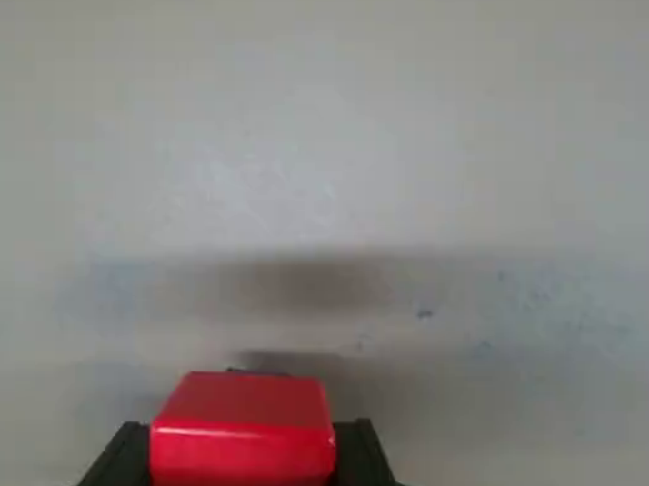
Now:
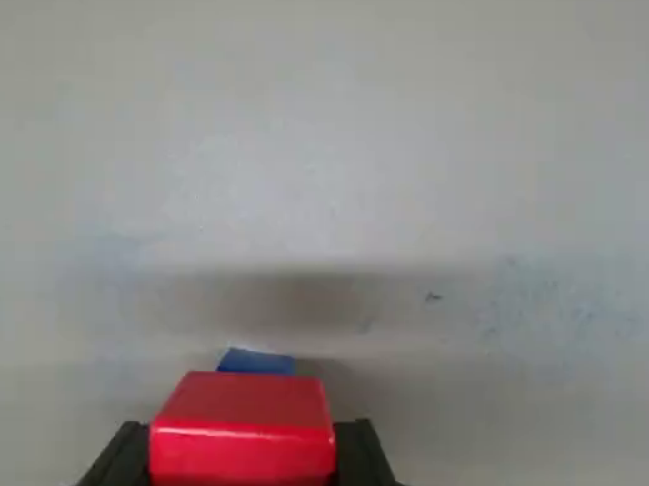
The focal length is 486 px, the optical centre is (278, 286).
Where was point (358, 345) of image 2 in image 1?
[359, 337]
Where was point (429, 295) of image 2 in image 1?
[429, 286]
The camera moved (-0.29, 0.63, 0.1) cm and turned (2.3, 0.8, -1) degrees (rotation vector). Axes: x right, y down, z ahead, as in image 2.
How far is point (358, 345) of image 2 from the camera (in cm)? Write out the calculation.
Same point in image 1: (359, 337)
Lens distortion: small
With the camera's turn undone = (359, 337) rotated by (-2.3, -0.8, 1) degrees = (351, 358)
Parallax in y = 358 − 345 = 13 px
Pixels from centre = 358 − 286 = 72 px
Depth = (focal length × move down − pixels from centre × move ahead) ÷ parallax = (486 × 0.63 − 72 × 0.1) ÷ 13 = (306.18 − 7.2) ÷ 13 = 298.98 ÷ 13 = 23.0 cm
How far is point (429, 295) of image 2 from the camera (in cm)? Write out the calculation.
Same point in image 1: (429, 286)
Lens distortion: small
With the camera's turn undone = (429, 286) rotated by (-2.3, -0.8, 1) degrees = (422, 308)
Parallax in y = 308 − 295 = 13 px
Pixels from centre = 308 − 286 = 22 px
Depth = (focal length × move down − pixels from centre × move ahead) ÷ parallax = (486 × 0.63 − 22 × 0.1) ÷ 13 = (306.18 − 2.2) ÷ 13 = 303.98 ÷ 13 = 23.4 cm
